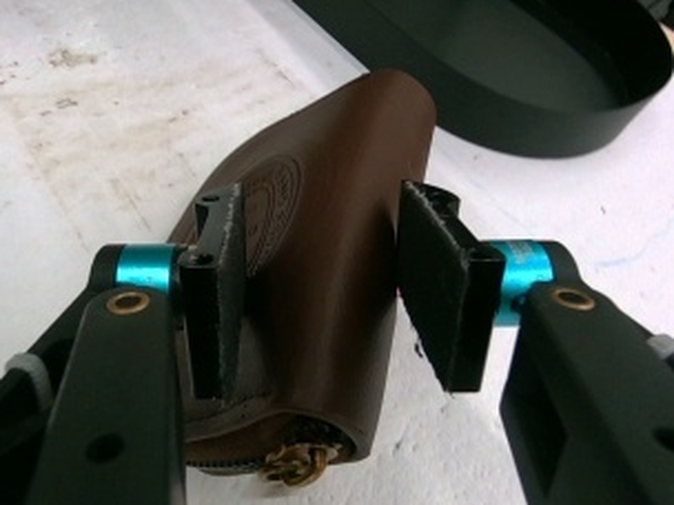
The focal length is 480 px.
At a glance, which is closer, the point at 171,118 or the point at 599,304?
the point at 599,304

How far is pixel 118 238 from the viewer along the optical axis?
0.167 m

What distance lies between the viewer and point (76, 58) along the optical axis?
211 millimetres

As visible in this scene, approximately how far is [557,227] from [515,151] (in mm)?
42

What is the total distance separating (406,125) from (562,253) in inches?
2.91

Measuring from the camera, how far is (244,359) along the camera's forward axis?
0.326 ft

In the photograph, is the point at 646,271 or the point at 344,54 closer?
the point at 646,271

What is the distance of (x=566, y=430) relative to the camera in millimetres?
66

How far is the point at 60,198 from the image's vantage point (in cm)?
17.0

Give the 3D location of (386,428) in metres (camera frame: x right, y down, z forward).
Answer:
(0.015, 0.055, 0.154)

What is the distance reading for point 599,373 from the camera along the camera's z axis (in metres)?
0.065

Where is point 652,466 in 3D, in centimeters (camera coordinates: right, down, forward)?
(3.2, 2.2, 5.3)

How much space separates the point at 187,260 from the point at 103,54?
18.7cm

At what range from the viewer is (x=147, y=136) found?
7.71 inches

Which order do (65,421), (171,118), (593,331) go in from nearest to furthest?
(65,421), (593,331), (171,118)

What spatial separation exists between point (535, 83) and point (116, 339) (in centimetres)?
27.3

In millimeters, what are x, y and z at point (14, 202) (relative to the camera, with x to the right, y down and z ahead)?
(-119, -18, 165)

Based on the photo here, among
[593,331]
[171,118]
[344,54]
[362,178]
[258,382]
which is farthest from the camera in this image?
[344,54]

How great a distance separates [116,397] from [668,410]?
64 millimetres

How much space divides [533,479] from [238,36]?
23.7 centimetres

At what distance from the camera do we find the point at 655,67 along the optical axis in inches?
10.49

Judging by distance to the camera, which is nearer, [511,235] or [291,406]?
[291,406]

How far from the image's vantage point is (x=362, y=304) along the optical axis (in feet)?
0.340
